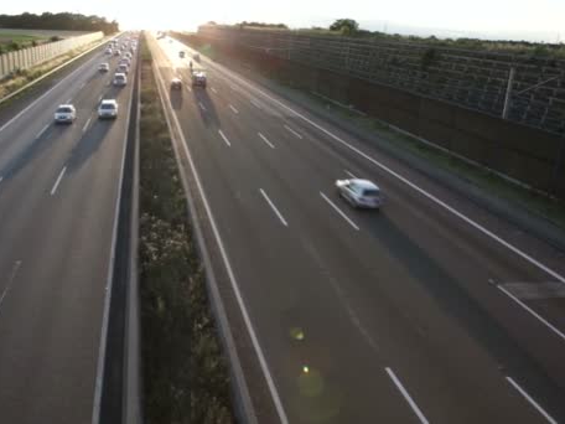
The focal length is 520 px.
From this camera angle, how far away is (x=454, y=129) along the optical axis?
33.5 metres

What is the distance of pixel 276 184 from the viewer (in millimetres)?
25704

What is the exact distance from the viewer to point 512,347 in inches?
536

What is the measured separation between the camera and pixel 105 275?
15.1 meters

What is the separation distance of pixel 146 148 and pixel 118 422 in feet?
70.8

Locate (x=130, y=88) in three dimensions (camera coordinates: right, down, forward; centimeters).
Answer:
(-1657, -1346, 5560)

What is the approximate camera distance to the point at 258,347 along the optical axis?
496 inches

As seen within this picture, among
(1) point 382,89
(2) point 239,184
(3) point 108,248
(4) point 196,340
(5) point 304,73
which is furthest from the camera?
(5) point 304,73

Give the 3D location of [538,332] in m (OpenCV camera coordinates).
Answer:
(6.88, 3.26, 14.42)

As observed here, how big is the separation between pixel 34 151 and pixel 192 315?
19853mm

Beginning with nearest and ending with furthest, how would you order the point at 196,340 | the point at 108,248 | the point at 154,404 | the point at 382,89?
the point at 154,404, the point at 196,340, the point at 108,248, the point at 382,89

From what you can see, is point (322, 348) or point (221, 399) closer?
point (221, 399)

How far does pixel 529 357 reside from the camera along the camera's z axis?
43.6ft

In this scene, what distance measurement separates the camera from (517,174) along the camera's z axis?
27900 mm

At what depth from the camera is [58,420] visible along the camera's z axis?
9.59 m

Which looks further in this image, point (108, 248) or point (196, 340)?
point (108, 248)

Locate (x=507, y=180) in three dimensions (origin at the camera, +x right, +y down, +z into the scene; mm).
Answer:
(11911, -1679, 28318)

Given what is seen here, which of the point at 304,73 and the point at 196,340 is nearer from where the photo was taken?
the point at 196,340

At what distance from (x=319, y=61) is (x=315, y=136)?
3490 centimetres

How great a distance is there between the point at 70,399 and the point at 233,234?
31.6ft

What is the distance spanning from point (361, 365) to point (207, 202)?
38.7 feet

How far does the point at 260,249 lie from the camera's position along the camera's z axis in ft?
58.9

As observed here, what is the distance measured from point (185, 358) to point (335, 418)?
3422 millimetres
